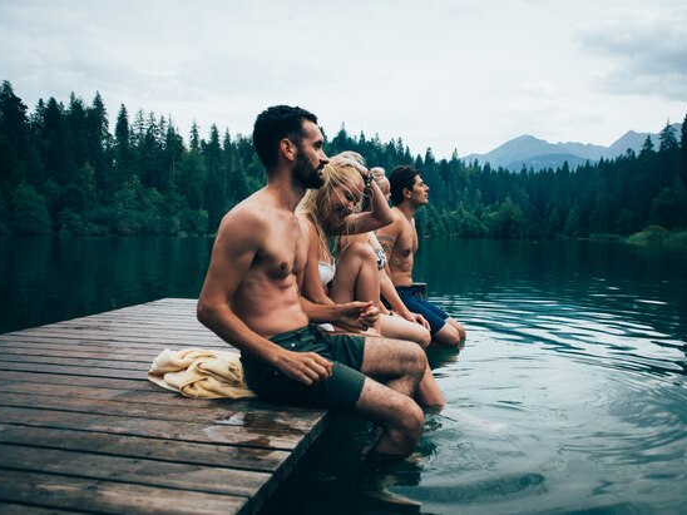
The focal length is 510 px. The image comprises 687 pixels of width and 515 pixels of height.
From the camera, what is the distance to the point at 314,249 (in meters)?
4.07

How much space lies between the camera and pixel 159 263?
28.2 m

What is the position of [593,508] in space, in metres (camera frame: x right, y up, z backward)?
(1.60, -1.60, -3.22)

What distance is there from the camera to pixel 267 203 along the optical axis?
3293 millimetres

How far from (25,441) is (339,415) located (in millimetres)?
2821

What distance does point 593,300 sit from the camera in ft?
43.5

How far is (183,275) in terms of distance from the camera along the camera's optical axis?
22076mm

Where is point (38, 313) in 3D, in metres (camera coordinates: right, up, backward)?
(-7.43, -1.37, -12.68)

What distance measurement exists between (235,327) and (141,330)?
4084 millimetres

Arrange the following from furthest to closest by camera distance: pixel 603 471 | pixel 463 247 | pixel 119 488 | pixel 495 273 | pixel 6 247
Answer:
pixel 463 247, pixel 6 247, pixel 495 273, pixel 603 471, pixel 119 488

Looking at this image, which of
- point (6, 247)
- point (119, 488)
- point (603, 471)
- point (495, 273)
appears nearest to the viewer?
point (119, 488)

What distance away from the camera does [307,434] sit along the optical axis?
3.03 m

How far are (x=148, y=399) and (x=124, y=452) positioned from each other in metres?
0.97

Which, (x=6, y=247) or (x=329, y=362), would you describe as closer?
(x=329, y=362)

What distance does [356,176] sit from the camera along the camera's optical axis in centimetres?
434

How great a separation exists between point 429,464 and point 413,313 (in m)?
3.42

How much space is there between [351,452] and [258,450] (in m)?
1.57

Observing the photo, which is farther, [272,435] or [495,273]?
[495,273]

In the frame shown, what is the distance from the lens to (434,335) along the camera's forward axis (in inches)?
305

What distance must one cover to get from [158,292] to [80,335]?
35.5 feet

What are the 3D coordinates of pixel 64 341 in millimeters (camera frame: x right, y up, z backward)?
(-3056, -921, -5704)

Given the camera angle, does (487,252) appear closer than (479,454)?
No

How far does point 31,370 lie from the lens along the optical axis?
177 inches
